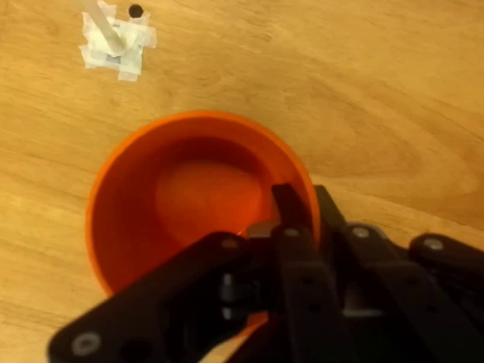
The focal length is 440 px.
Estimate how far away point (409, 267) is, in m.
0.103
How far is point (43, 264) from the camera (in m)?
0.321
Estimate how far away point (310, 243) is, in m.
0.122
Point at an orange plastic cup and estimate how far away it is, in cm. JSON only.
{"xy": [188, 174], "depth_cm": 20.6}
